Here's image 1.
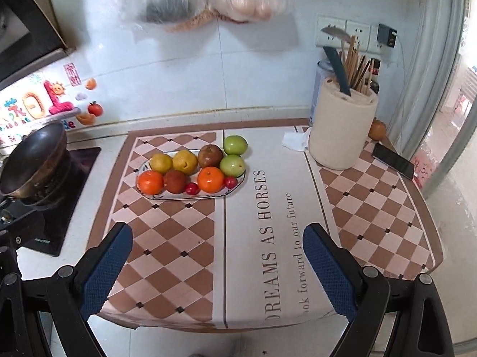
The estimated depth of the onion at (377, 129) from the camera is 56.3 cm.
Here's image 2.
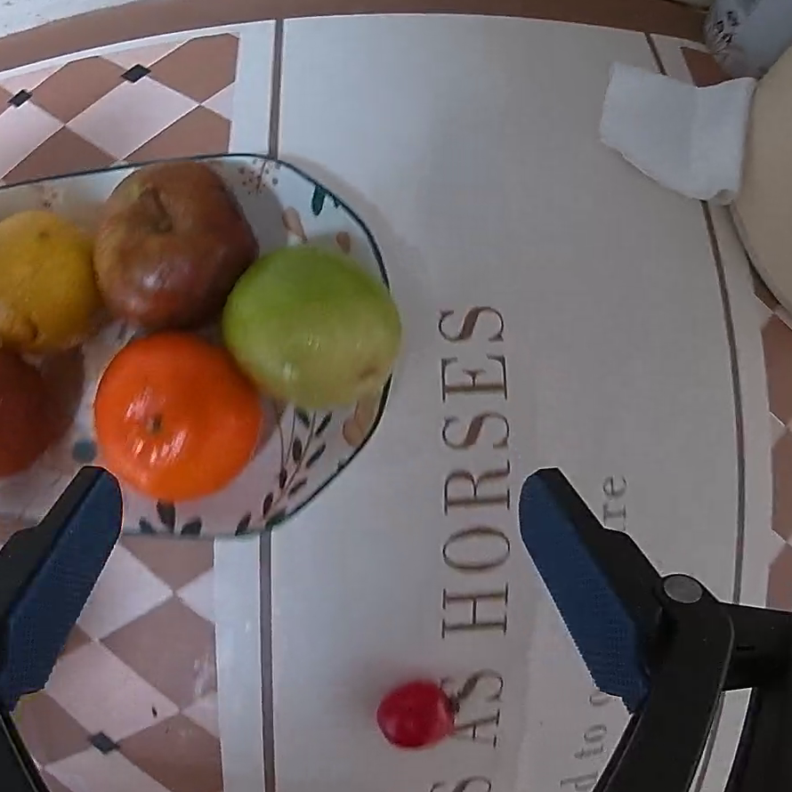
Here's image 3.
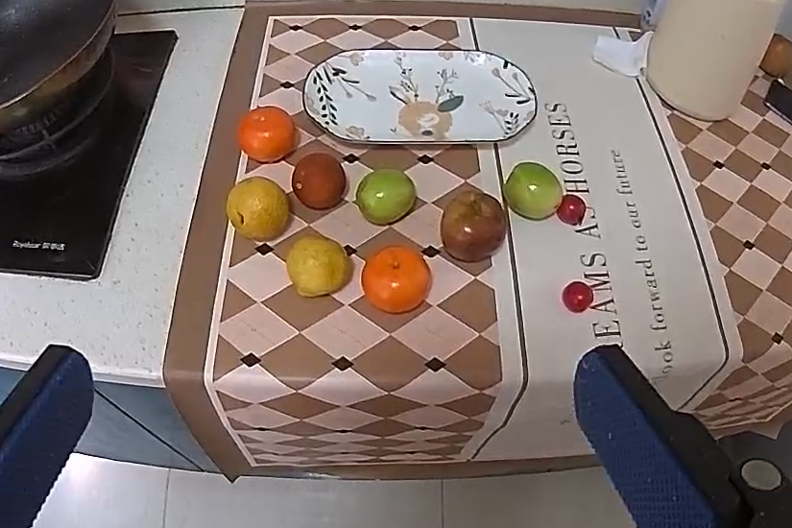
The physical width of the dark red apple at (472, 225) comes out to 6.4 cm.
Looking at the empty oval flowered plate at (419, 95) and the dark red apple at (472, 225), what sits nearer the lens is the dark red apple.
